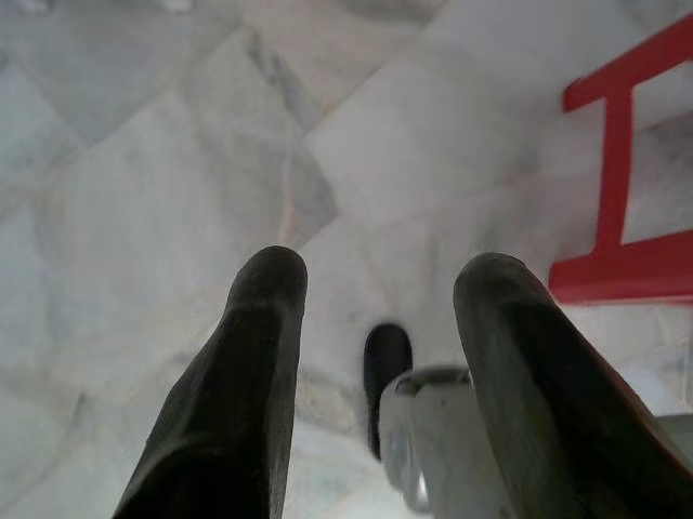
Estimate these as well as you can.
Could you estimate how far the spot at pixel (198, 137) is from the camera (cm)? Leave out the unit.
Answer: 67.2
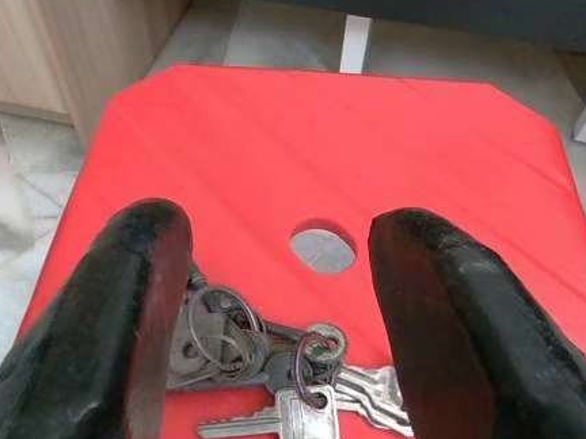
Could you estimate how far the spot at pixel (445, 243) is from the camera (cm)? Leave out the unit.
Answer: 7.9
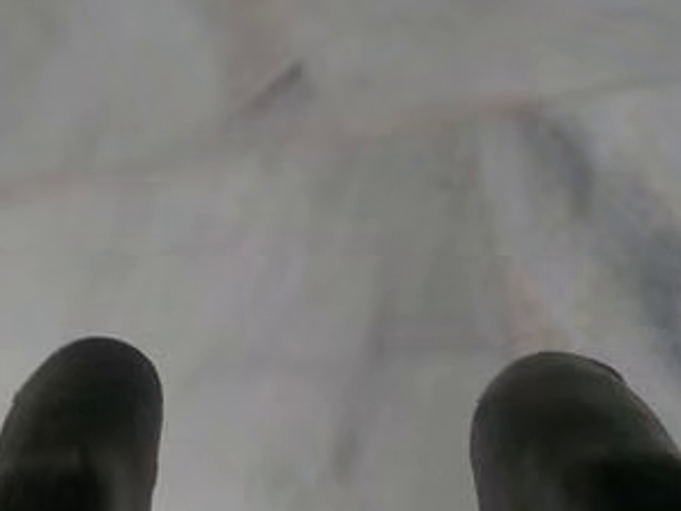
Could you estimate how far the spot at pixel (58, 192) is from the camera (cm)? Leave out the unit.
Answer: 64.0
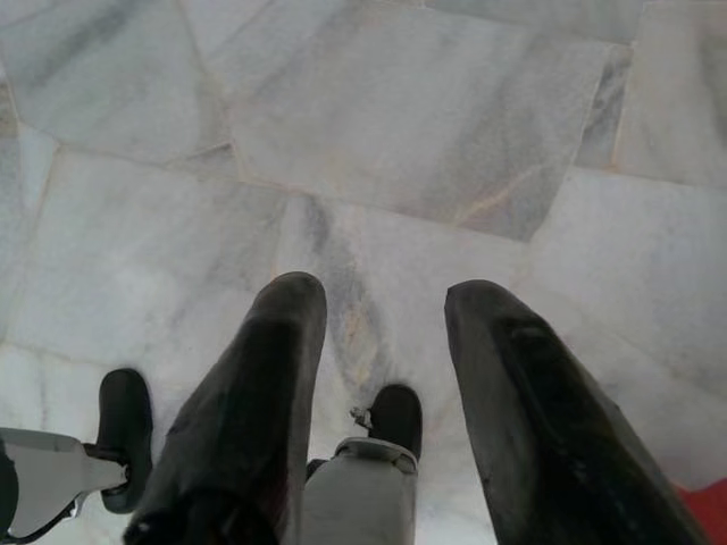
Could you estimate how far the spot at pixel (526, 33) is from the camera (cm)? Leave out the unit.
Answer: 69.3
